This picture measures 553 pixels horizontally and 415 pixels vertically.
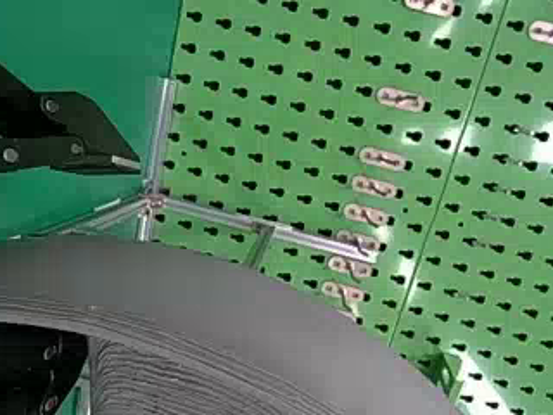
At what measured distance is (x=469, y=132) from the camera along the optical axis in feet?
1.992

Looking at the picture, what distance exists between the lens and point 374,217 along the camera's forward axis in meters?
0.645

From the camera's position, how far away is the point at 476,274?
64.5cm

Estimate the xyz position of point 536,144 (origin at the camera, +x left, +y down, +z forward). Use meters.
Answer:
(-0.431, -0.105, 0.599)

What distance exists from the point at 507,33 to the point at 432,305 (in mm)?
469

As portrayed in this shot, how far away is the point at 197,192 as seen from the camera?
2.188 ft

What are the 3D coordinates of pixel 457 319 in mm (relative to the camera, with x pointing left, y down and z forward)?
(-328, 203, 661)

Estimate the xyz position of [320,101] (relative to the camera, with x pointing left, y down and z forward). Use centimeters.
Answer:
(-7.4, -17.7, 62.1)

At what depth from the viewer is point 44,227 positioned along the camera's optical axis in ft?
1.395

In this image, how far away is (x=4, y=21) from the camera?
31.0 cm

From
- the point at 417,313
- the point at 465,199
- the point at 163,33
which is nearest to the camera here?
the point at 163,33

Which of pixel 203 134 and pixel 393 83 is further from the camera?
pixel 203 134

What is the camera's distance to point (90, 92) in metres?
0.444

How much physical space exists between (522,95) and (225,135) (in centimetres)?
50.2

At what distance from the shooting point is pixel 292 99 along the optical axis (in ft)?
2.047

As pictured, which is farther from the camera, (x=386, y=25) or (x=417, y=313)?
(x=417, y=313)

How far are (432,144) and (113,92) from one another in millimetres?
492

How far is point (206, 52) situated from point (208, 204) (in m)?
0.257

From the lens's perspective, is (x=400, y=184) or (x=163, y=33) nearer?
(x=163, y=33)

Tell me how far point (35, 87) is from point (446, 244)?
62.4 centimetres

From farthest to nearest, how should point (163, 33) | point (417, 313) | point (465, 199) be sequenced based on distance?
point (417, 313), point (465, 199), point (163, 33)

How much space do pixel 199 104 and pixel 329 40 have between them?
0.240 m

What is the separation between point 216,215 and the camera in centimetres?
66.8
